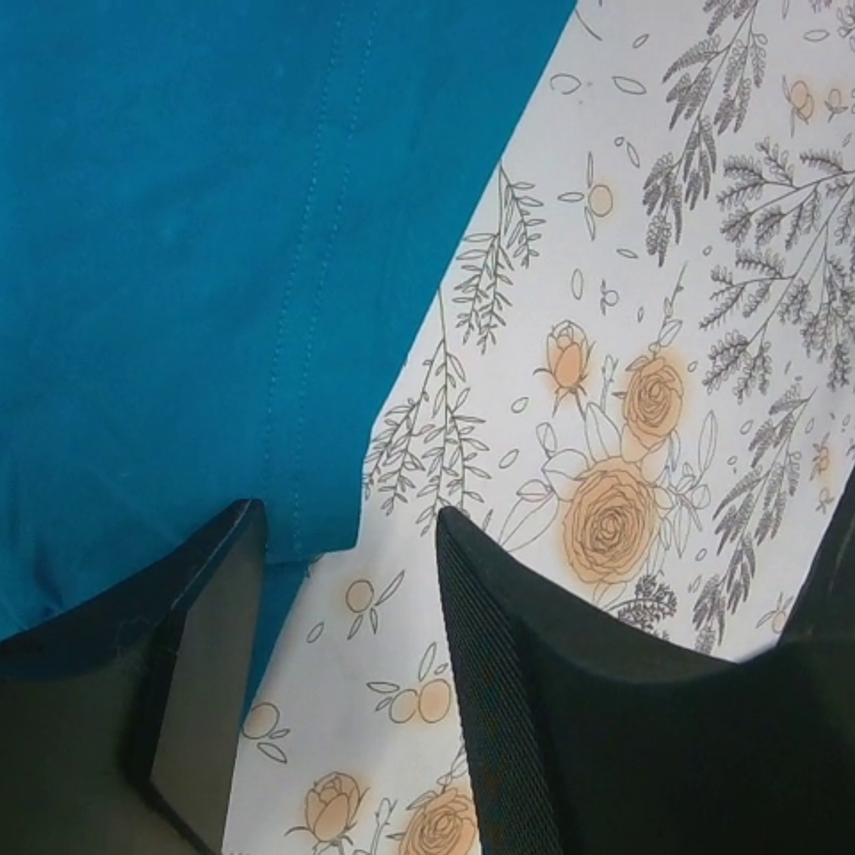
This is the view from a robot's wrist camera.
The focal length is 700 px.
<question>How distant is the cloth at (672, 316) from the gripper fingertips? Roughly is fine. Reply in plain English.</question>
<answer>Straight-line range from the fingertips to the cloth at (672, 316): 14 centimetres.</answer>
